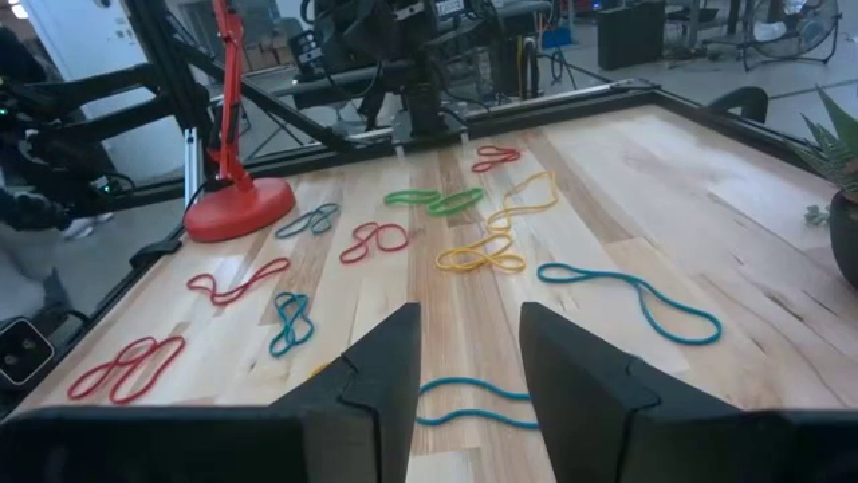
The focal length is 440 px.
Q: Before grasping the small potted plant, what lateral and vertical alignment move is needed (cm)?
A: Right by 24.9 cm, up by 1.1 cm.
